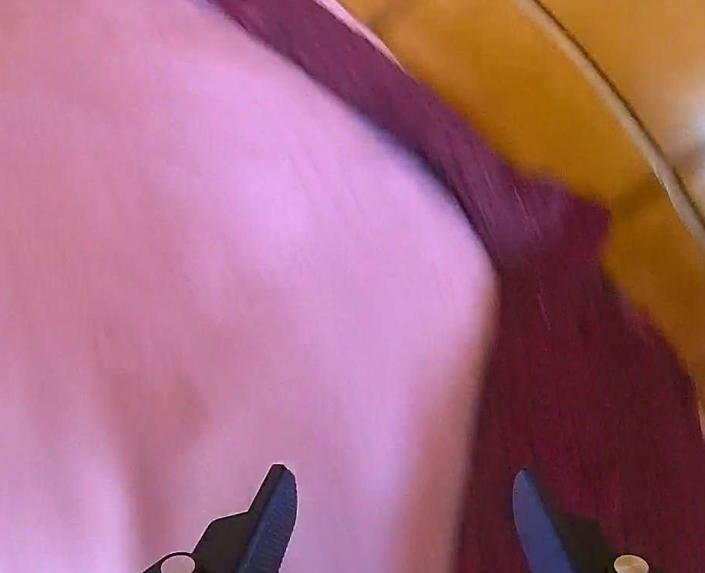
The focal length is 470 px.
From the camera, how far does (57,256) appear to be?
5.88 inches

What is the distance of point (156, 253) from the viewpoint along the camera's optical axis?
17.9cm

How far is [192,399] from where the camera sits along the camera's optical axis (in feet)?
0.509

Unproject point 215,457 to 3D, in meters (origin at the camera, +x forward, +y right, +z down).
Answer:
(0.149, -0.048, 0.057)

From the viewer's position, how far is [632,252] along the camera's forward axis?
572 mm

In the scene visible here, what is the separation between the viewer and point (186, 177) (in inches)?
8.22

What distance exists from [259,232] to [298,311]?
0.140 feet

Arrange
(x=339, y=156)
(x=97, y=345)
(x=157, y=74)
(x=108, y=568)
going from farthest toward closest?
(x=339, y=156), (x=157, y=74), (x=97, y=345), (x=108, y=568)

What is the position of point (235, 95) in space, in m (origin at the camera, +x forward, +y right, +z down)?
(0.265, -0.072, -0.117)

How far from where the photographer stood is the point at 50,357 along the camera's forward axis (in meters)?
0.130

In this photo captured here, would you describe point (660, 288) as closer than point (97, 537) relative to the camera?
No

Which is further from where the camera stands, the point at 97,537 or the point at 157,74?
the point at 157,74

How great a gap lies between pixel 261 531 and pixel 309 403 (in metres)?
0.101

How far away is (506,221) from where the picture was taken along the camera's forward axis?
32.7 centimetres

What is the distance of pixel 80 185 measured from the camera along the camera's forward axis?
0.559 feet

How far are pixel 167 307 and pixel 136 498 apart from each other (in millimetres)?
72

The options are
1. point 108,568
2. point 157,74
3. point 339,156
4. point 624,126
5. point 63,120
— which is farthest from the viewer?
point 624,126

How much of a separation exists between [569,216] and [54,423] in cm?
36.5

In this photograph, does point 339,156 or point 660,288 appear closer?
point 339,156

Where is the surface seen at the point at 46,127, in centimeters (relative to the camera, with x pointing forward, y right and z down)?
(17.1, -13.8, -7.6)

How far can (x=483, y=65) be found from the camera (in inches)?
19.06

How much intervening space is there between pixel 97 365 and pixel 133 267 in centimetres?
4.4

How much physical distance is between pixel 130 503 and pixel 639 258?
66.3 centimetres
